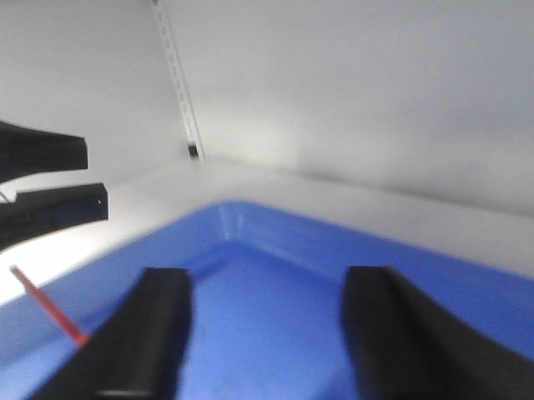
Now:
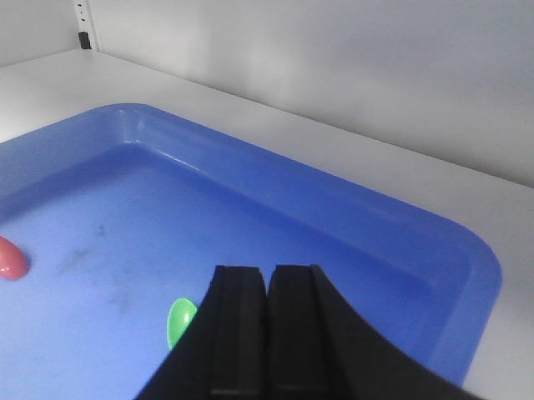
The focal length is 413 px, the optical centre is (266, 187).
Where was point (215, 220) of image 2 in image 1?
[318, 318]
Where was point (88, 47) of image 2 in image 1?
[197, 158]
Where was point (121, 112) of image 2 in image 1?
[222, 209]
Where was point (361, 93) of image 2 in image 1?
[472, 167]
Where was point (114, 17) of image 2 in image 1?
[217, 127]
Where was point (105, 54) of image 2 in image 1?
[210, 161]
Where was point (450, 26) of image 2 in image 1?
out of view
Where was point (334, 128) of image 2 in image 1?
[445, 207]
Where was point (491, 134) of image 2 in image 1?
out of view
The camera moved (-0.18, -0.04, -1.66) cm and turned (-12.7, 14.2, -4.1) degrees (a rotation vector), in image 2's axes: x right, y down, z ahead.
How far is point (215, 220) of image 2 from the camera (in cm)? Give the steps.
Same point in image 1: (318, 318)
Lens distortion: small
Corrected for the turn = (318, 318) rotated by (12.7, -14.2, 4.1) degrees = (209, 222)
Shift in x = 209 - 215 = -6 px, too small to triangulate
Depth ~ 28.0 cm
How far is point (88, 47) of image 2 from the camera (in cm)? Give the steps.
Same point in image 1: (197, 158)
Lens distortion: small
Corrected for the turn = (197, 158) rotated by (12.7, -14.2, 4.1) degrees = (85, 47)
Shift in x = 85 - 88 = -3 px, too small to triangulate
Depth ~ 62.0 cm
